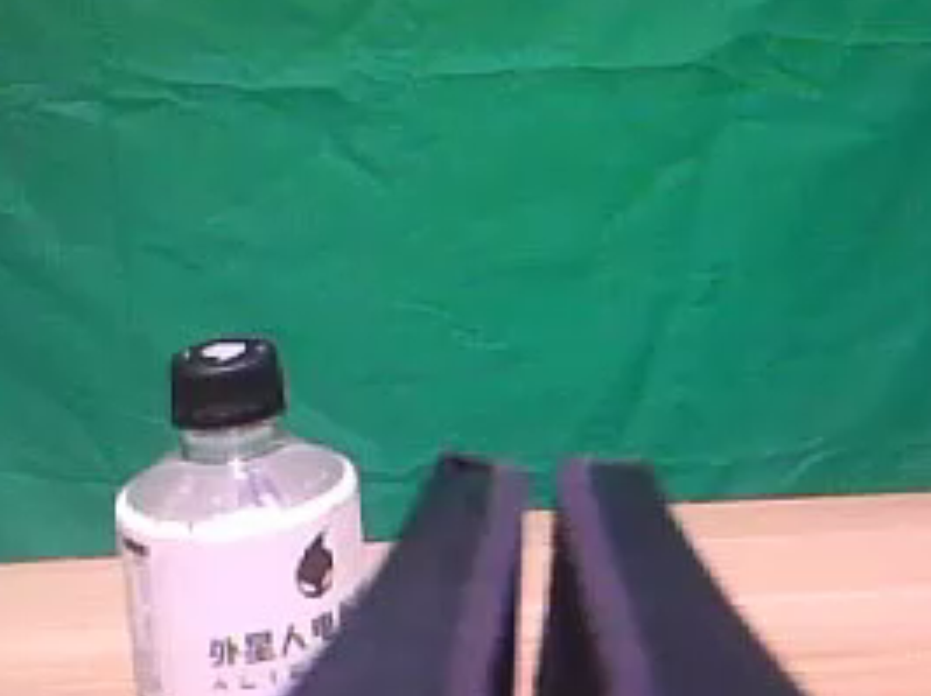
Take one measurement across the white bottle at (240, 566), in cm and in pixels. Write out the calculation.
True size ≈ 6.3 cm
Opposite edges: (124, 582), (364, 551)
Size in pixels = sqrt((364 - 124)^2 + (582 - 551)^2) = 242 px
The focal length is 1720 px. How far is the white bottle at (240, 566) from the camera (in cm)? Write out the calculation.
Depth = focal length * true size / size in pixels = 1720 * 6.3 / 242 = 44.8 cm
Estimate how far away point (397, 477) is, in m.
1.162
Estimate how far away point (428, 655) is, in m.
0.090
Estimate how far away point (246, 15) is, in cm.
110.7
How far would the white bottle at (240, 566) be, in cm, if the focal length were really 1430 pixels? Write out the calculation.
Depth = focal length * true size / size in pixels = 1430 * 6.3 / 242 = 37.2 cm
